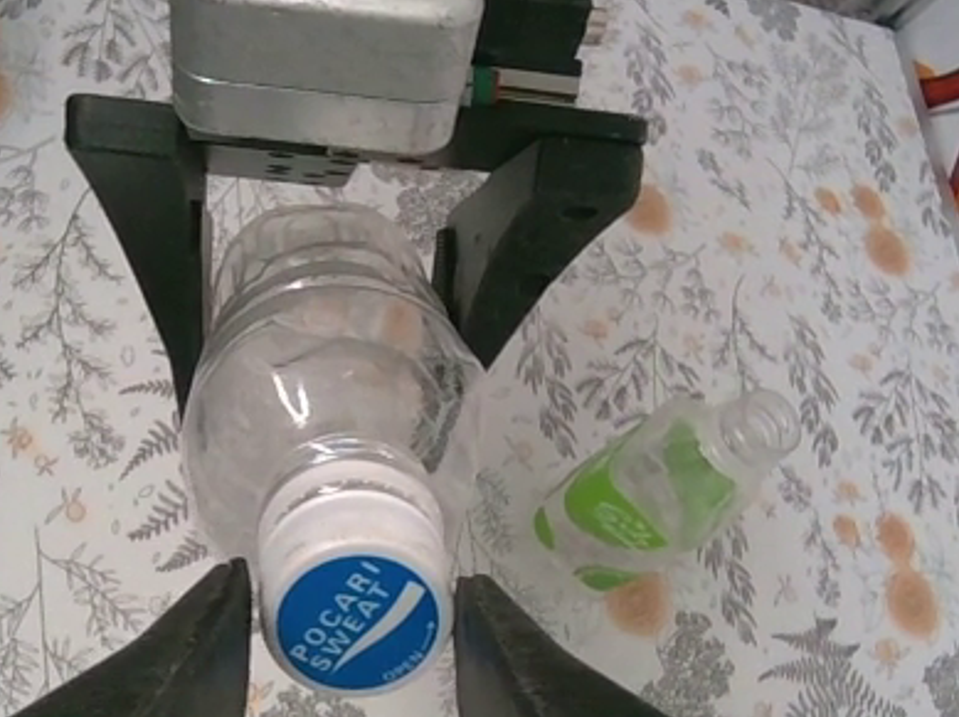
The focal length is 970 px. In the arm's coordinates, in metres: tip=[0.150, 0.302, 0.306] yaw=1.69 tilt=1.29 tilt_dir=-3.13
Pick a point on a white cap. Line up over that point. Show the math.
White cap: pixel (353, 560)
Where the gripper would land: (350, 593)
Gap right in the image ≈ -0.004 m
Gap up in the image ≈ 0.002 m
Image right, in the arm's axes = (cos(yaw), sin(yaw)) = (cos(1.69), sin(1.69)) = (-0.119, 0.993)
Image up, in the arm's axes = (-sin(yaw), cos(yaw)) = (-0.993, -0.119)
Move = gap right × image right + gap up × image up = -0.004 × (-0.119, 0.993) + 0.002 × (-0.993, -0.119) = (-0.002, -0.004) m
Goal = tip + move = (0.150, 0.302) + (-0.002, -0.004) = (0.148, 0.298) m
Length of the move = √((-0.002)² + (-0.004)²) = 0.004 m
Already lined up (within 0.02 m)? 0.004 < 0.02, so yes
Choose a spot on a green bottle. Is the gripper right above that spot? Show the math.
Green bottle: pixel (666, 486)
Where the gripper would land: (350, 593)
Gap right in the image ≈ 0.198 m
Gap up in the image ≈ 0.112 m
Image right, in the arm's axes = (cos(yaw), sin(yaw)) = (cos(1.69), sin(1.69)) = (-0.119, 0.993)
Image up, in the arm's axes = (-sin(yaw), cos(yaw)) = (-0.993, -0.119)
Move = gap right × image right + gap up × image up = 0.198 × (-0.119, 0.993) + 0.112 × (-0.993, -0.119) = (-0.135, 0.183) m
Goal = tip + move = (0.150, 0.302) + (-0.135, 0.183) = (0.015, 0.485) m
Length of the move = √((-0.135)² + 0.183²) = 0.227 m
Lined up (within 0.02 m)? 0.227 ≥ 0.02, so no
